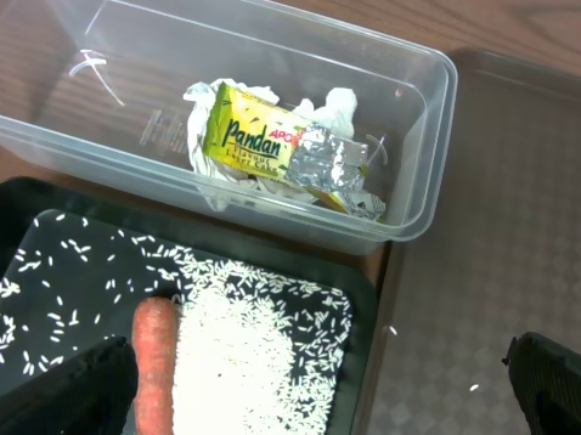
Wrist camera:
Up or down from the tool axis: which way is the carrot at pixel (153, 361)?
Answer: In the gripper's own frame, the vertical direction toward the carrot at pixel (153, 361) is down.
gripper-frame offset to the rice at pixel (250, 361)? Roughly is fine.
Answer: Using the gripper's own axes, the move from the fingertips to the rice at pixel (250, 361) is 47 millimetres to the left, 138 millimetres down and 130 millimetres forward.
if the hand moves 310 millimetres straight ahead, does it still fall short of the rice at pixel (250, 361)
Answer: No.
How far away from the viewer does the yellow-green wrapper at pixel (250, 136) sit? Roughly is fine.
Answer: Close to 279 millimetres.
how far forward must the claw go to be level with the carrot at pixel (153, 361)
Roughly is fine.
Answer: It's 112 millimetres.
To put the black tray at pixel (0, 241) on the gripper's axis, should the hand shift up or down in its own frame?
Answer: To aim directly at the black tray at pixel (0, 241), the end effector must shift, in its own frame, down.
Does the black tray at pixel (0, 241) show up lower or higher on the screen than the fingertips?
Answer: The black tray at pixel (0, 241) is higher in the photo.
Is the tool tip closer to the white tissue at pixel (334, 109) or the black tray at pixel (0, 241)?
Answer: I'd say the white tissue.
